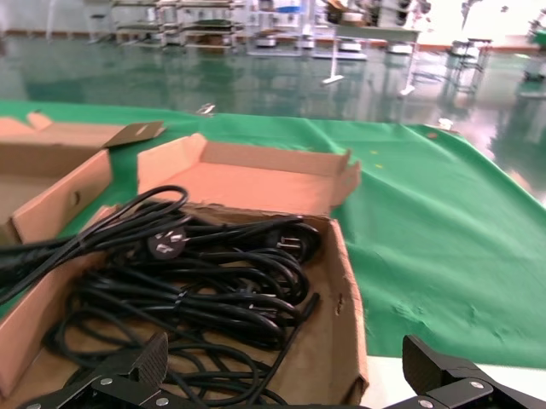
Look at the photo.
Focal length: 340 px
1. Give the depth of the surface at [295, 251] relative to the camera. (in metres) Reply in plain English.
Roughly 0.32 m from the viewpoint.
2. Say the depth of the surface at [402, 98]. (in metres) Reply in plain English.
3.37 m, roughly.
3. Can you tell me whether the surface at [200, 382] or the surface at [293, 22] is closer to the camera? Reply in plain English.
The surface at [200, 382].
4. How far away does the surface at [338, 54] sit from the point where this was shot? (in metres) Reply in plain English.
4.50 m, roughly.
